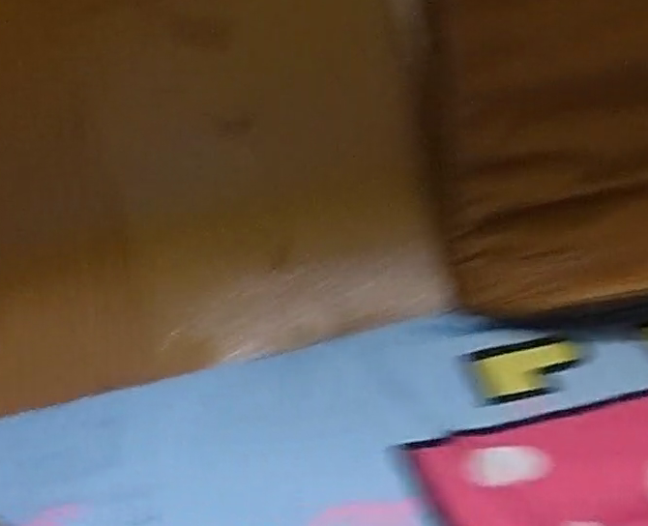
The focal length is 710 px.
Need the camera-distance difference: the spot at column 54, row 343 minus the spot at column 155, row 473. Report lengths in cm. Leave out the unit. Answer: 8.9
is the spot at column 585, row 52 nearer to camera compared to the spot at column 385, row 460
Reply YES or NO. Answer: NO.
Depth order question: does the spot at column 254, row 499 come after the spot at column 183, row 395 going away from the camera? Reply YES or NO. Answer: NO.
i need the depth for the spot at column 520, row 167
Report lengths in cm. Leave out the unit. Answer: 38.3
Could you tell me how far apart the spot at column 385, row 460 and the spot at column 585, row 52 really are in cm? Leave out the unit. Answer: 23.9
